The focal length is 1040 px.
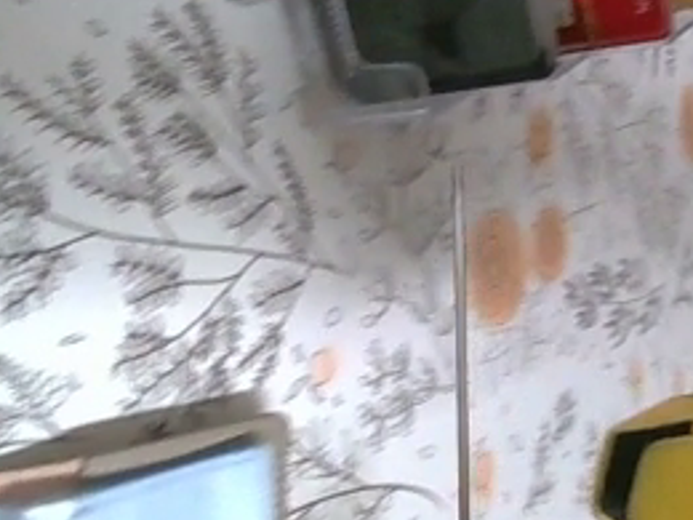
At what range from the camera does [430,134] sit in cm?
30.6

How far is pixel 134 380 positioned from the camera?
0.22m

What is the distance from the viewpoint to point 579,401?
396 mm

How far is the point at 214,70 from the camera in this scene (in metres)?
0.23

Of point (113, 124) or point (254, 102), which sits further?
point (254, 102)

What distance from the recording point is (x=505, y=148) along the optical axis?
13.56 inches

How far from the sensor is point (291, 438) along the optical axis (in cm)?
25.8

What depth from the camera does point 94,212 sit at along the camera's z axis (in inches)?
8.17

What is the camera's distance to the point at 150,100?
218 millimetres

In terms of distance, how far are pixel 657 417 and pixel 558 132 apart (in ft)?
0.70

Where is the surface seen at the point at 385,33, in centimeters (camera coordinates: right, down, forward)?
(1.0, -5.5, 24.9)

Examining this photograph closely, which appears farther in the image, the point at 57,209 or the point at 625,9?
the point at 625,9

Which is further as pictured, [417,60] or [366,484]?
[366,484]

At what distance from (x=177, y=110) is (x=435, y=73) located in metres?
0.07

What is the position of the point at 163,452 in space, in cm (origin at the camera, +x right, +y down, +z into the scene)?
(-3.6, 3.8, 21.2)

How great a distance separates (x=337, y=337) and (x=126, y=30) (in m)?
0.10

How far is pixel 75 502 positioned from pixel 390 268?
0.12 meters

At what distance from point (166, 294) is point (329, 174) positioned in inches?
2.48

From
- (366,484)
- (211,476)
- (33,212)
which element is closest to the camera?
(33,212)

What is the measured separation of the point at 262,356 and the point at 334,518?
5.3cm

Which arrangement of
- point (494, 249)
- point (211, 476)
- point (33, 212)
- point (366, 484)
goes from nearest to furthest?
point (33, 212), point (211, 476), point (366, 484), point (494, 249)

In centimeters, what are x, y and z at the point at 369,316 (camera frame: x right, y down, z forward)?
(0.7, 1.5, 28.3)

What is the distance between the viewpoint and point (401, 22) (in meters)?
0.25
